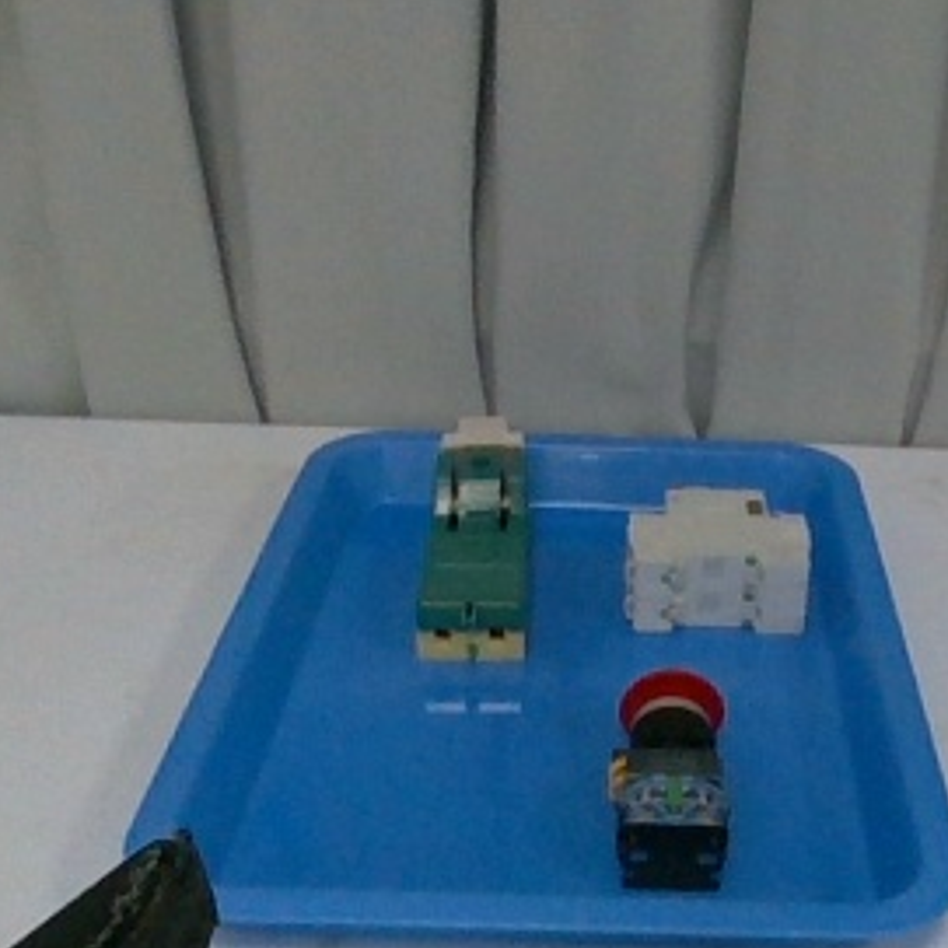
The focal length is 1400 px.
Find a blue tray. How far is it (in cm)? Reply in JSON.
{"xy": [365, 785], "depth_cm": 50.8}
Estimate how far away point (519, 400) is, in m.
0.744
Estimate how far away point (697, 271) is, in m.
0.702
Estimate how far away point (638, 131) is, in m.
0.651
